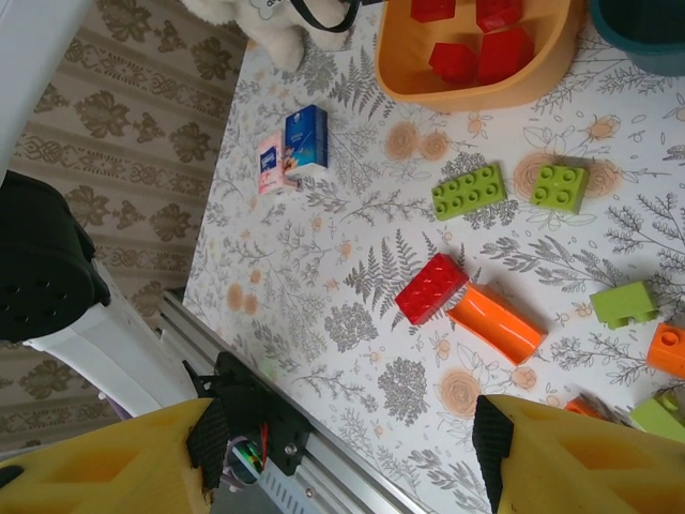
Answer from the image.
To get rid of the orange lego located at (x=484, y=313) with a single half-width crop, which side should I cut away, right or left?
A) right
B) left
A

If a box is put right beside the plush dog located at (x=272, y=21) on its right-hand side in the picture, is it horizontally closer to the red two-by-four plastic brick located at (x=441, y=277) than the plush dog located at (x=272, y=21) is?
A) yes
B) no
A

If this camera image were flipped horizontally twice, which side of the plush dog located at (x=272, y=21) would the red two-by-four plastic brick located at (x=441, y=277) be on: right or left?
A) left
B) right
B

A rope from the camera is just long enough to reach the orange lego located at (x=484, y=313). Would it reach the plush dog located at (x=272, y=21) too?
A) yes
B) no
B

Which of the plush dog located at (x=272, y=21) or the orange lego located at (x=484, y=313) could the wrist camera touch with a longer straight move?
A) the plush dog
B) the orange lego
A

